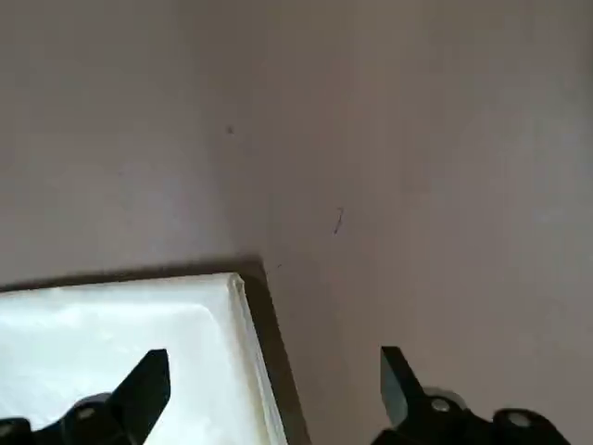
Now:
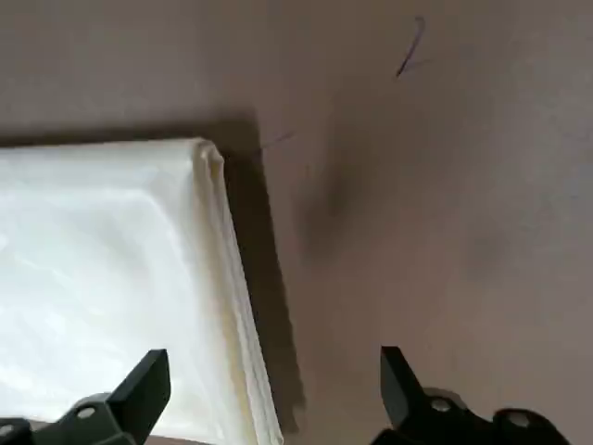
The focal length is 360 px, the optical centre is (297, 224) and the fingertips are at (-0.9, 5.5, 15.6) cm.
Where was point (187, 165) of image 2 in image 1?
[225, 287]
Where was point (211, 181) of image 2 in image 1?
[238, 294]
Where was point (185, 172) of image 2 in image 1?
[224, 291]
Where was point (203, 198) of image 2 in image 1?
[235, 305]
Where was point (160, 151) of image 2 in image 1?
[206, 280]
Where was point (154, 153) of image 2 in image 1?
[201, 281]
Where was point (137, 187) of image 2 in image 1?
[192, 301]
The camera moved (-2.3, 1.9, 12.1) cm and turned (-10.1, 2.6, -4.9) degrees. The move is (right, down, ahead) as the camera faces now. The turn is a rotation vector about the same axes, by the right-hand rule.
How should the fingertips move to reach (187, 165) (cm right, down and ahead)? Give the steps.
In image 1: (225, 287)
Lens distortion: small
Without the rotation = (225, 287) rotated by (10.1, -2.6, 4.9) degrees = (207, 216)
Parallax in y = 216 - 165 = 51 px
Pixels from centre = 216 - 224 = -8 px
Depth = (focal length * move down - pixels from centre * move ahead) / parallax = (360 * 1.9 - (-8) * 12.1) / 51 = (684 - (-96.8)) / 51 = 780.8 / 51 = 15.3 cm
Right of the camera = (x - centre x) * depth / focal length = (187 - 297) * 15.3 / 360 = -4.7 cm
Down from the camera = (y - centre y) * depth / focal length = (165 - 224) * 15.3 / 360 = -2.5 cm
From the fingertips = (right, down, depth) - fingertips = (-4.7, -2.5, 15.3) - (-0.9, 5.5, 15.6) = (-3.8, -8.0, -0.3) cm
Between the fingers? no
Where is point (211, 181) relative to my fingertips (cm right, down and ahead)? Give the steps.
In image 1: (238, 294)
Lens distortion: small
Without the rotation = (238, 294) rotated by (10.1, -2.6, 4.9) degrees = (219, 224)
Parallax in y = 224 - 181 = 43 px
Pixels from centre = 224 - 224 = 0 px
Depth = (focal length * move down - pixels from centre * move ahead) / parallax = (360 * 1.9 - 0 * 12.1) / 43 = (684 - 0) / 43 = 684 / 43 = 15.9 cm
Right of the camera = (x - centre x) * depth / focal length = (211 - 297) * 15.9 / 360 = -3.8 cm
Down from the camera = (y - centre y) * depth / focal length = (181 - 224) * 15.9 / 360 = -1.9 cm
From the fingertips = (right, down, depth) - fingertips = (-3.8, -1.9, 15.9) - (-0.9, 5.5, 15.6) = (-2.9, -7.4, 0.3) cm
Between the fingers? no
